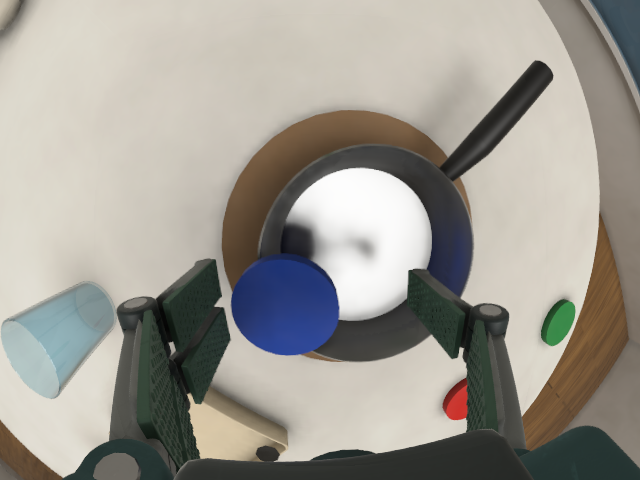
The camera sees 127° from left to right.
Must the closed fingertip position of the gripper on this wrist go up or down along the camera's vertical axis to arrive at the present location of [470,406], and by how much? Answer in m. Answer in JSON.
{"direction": "down", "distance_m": 0.021}

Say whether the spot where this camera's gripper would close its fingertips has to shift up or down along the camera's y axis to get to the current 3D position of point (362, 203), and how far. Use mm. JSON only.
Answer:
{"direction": "up", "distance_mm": 69}

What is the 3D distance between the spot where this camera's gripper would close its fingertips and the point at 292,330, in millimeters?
27

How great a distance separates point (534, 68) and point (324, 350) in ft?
0.90

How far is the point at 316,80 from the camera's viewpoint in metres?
0.22

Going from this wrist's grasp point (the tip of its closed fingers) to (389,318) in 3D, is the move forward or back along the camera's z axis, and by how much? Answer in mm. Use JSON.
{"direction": "forward", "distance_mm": 72}

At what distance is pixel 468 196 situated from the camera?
252mm

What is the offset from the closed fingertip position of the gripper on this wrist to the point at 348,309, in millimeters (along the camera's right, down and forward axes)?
(27, 21, 75)

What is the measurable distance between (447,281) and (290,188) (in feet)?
0.48

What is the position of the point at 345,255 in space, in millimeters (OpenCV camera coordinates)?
(21, 13, 236)

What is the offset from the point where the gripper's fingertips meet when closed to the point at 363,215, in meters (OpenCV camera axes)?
(0.037, -0.060, 0.060)

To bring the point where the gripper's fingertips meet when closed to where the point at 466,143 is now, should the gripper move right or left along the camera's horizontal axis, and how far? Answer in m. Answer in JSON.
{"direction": "right", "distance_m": 0.106}

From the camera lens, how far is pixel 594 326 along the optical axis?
54.77 inches

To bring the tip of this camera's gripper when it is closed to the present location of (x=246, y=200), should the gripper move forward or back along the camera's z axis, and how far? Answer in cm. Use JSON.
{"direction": "forward", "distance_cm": 5.1}

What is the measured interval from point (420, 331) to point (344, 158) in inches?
5.79

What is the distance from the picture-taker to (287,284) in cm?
17.3

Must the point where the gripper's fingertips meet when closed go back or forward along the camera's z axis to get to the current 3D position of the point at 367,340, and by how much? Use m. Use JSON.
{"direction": "forward", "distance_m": 0.055}

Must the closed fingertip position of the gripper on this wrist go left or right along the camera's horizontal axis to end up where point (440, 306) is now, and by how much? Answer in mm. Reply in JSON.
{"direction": "right", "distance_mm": 65}

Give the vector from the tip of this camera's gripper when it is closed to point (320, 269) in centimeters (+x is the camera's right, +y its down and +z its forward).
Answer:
(0.2, -2.2, 0.7)

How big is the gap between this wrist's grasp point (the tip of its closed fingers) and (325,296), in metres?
0.008
